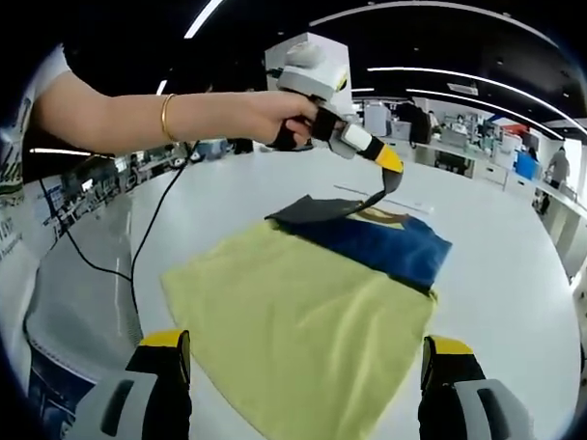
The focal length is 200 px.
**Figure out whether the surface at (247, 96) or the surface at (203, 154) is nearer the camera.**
The surface at (247, 96).

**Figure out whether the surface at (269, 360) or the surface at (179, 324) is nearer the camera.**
The surface at (269, 360).

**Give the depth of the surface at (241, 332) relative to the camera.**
20.2 centimeters.

